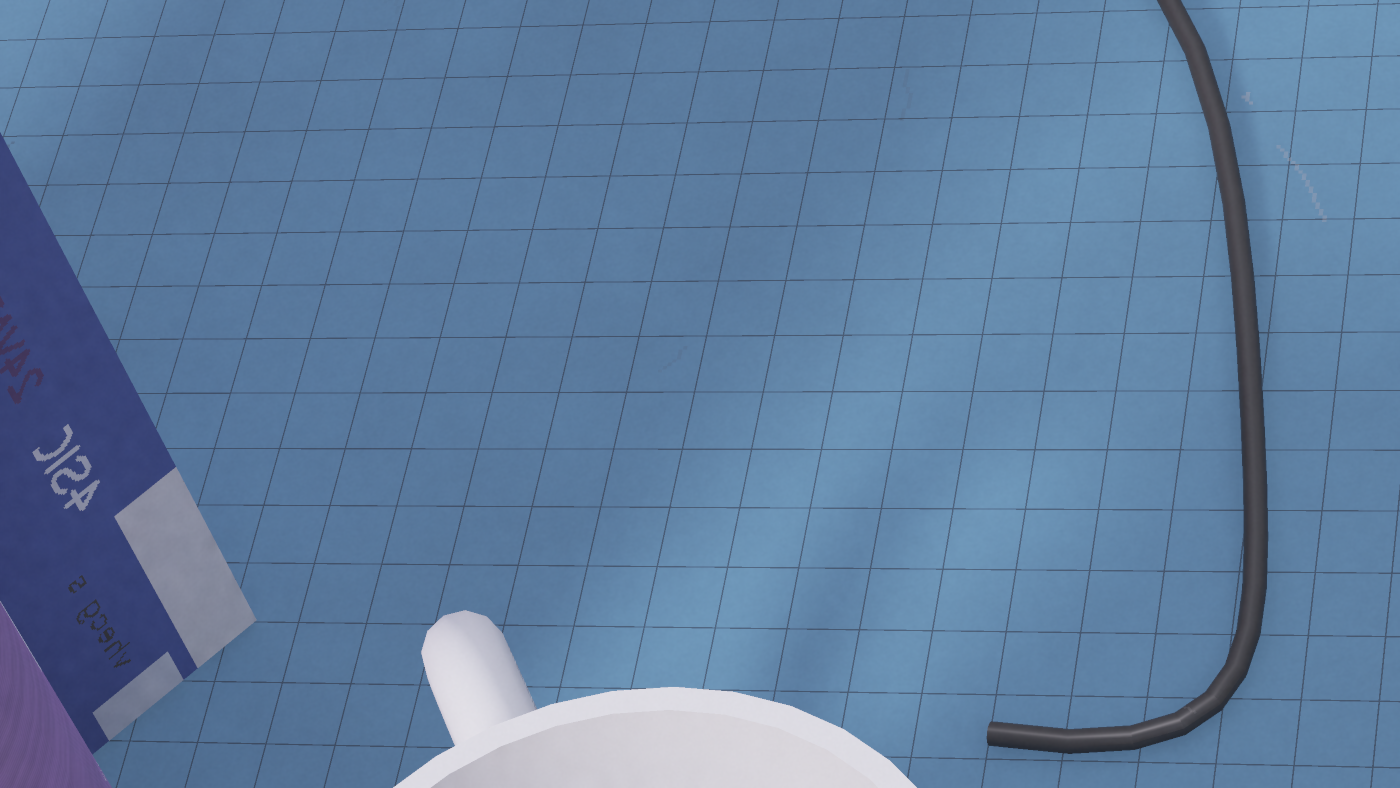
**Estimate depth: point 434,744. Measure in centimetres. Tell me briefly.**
Along the camera's viewing axis, point 434,744 is 59.1cm out.

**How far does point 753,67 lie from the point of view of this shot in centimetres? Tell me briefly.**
The distance from the camera to point 753,67 is 65.2cm.

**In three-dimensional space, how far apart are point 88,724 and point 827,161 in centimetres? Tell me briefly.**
From point 88,724 to point 827,161 it is 13.1cm.

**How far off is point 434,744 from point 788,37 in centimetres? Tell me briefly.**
Straight-line distance, point 788,37 to point 434,744: 12.6cm.

